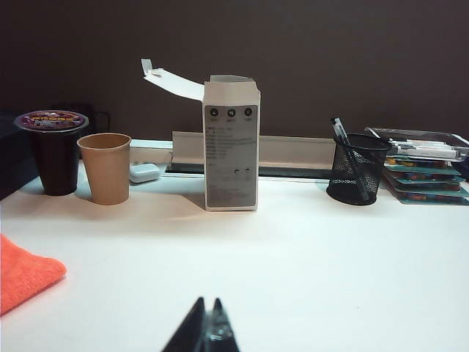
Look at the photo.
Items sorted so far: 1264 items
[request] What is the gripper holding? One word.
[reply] nothing
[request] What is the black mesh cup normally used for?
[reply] holding pens and pencils
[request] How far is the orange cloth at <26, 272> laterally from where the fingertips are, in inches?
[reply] Left by 8.3 inches
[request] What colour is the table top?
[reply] white
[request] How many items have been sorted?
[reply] 1264 items
